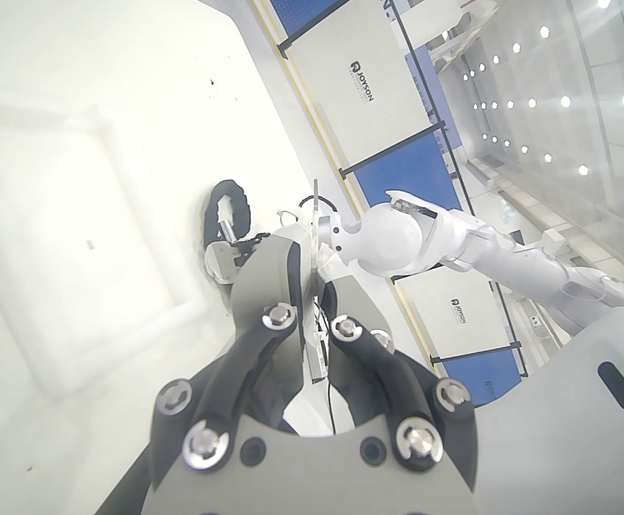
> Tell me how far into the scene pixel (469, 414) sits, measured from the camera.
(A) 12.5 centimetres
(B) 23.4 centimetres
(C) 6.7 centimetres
(C) 6.7 centimetres
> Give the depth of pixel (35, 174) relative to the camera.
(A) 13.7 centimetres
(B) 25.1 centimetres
(B) 25.1 centimetres
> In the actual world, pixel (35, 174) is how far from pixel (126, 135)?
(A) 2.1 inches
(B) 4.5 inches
(B) 4.5 inches
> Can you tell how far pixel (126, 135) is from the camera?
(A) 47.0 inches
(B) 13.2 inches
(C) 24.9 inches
(B) 13.2 inches
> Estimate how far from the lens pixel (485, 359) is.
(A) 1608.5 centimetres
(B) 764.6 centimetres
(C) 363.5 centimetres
(C) 363.5 centimetres
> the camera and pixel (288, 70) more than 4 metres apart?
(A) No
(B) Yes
(A) No
